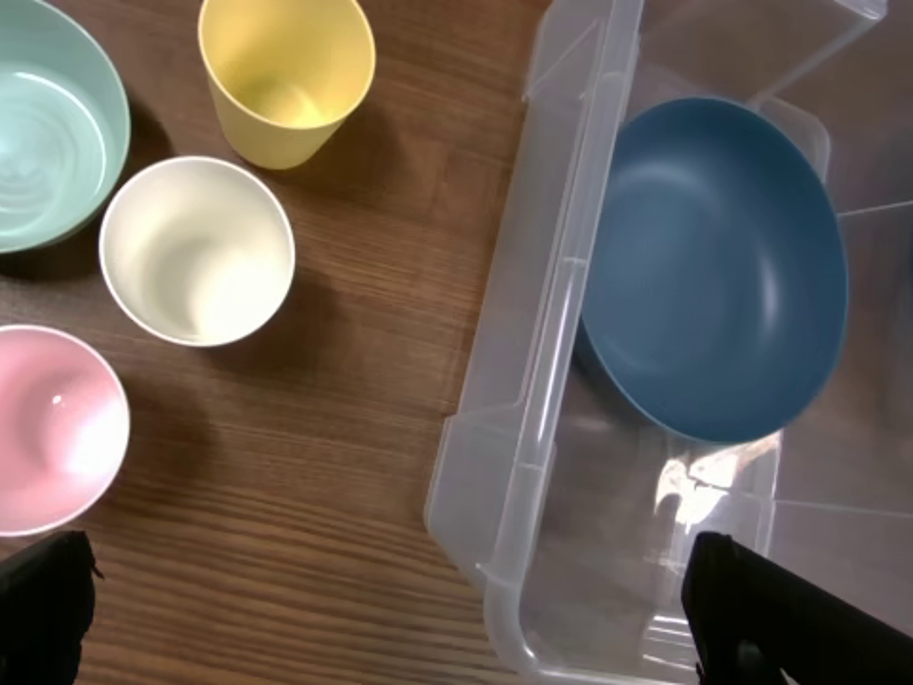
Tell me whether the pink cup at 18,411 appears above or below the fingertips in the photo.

Above.

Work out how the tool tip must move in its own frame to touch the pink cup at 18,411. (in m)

0.181 to the left, 0.087 down and 0.179 forward

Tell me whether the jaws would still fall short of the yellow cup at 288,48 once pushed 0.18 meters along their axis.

Yes.

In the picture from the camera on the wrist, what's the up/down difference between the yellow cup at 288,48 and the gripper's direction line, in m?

0.070 up

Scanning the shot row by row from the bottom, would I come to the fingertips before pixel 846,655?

No.

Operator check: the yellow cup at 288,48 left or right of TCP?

left

